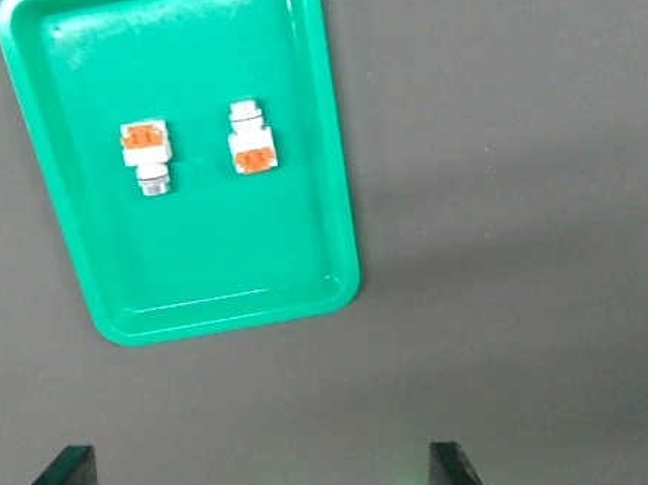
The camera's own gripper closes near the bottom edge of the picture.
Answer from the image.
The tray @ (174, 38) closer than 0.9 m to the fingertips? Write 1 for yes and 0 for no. 1
